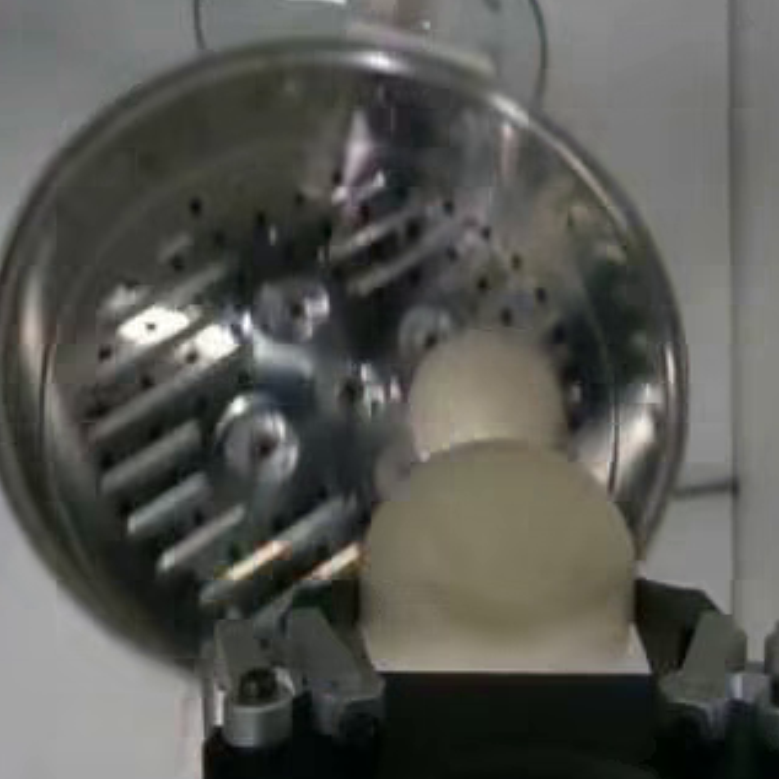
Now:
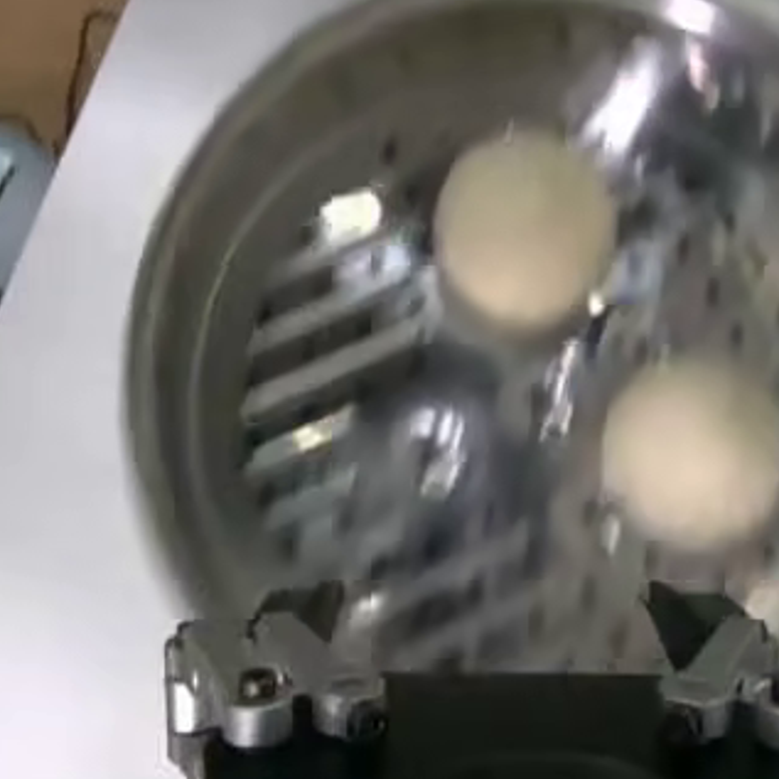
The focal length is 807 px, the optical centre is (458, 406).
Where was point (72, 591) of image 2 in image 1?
out of view
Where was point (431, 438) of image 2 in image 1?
[266, 437]
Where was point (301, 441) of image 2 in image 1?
[151, 457]
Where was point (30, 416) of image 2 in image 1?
out of view
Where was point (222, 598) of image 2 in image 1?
[94, 581]
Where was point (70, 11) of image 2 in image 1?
out of view
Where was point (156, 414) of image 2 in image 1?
[13, 430]
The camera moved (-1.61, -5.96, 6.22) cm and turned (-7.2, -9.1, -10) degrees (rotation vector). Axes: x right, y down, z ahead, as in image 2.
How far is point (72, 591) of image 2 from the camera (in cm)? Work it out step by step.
Same point in image 1: out of view, so can't triangulate
Depth by eye: about 45.1 cm
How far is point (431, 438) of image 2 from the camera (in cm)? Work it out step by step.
Same point in image 1: (266, 437)
Lens distortion: small
Without the rotation = (266, 437) rotated by (7.2, 9.1, 10) degrees = (403, 314)
Disparity in y = 314 - 438 = -124 px
Pixels from centre = 314 - 406 = -92 px
Depth = (focal length * move down - pixels from centre * move ahead) / disparity = (807 * (-5.96) - (-92) * 6.22) / (-124) = (-4809.72 - (-572.24)) / (-124) = -4237.48 / (-124) = 34.2 cm
